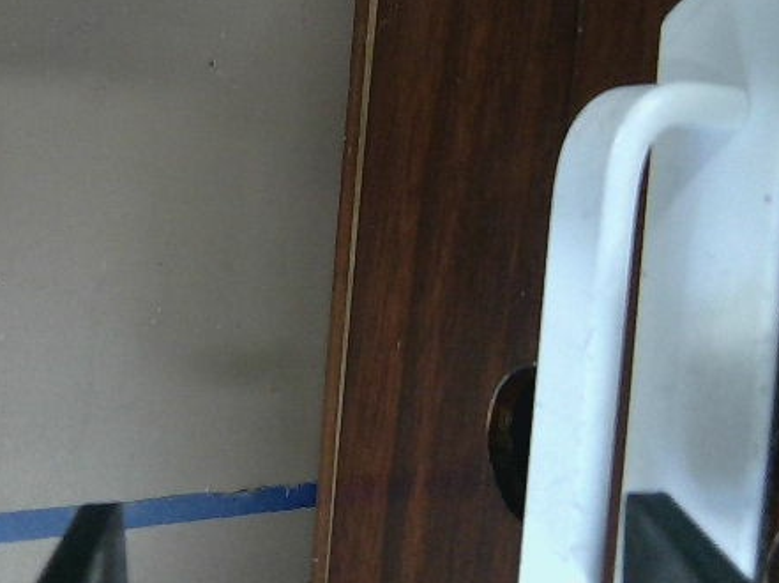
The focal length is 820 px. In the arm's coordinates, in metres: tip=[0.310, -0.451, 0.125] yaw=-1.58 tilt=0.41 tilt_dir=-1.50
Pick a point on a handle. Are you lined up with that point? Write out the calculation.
Handle: pixel (589, 377)
Spot straight below the gripper: (189, 365)
Error right in the picture ≈ 0.027 m
Error up in the picture ≈ 0.032 m
Picture right, in the arm's axes = (cos(yaw), sin(yaw)) = (cos(-1.58), sin(-1.58)) = (-0.009, -1.000)
Picture up, in the arm's axes = (-sin(yaw), cos(yaw)) = (1.000, -0.009)
Move = error right × picture right + error up × picture up = 0.027 × (-0.009, -1.000) + 0.032 × (1.000, -0.009) = (0.032, -0.027) m
Target = tip + move = (0.310, -0.451) + (0.032, -0.027) = (0.342, -0.478) m
Distance to move = √(0.032² + (-0.027)²) = 0.042 m
Lined up (within 0.02 m)? 0.042 ≥ 0.02, so no
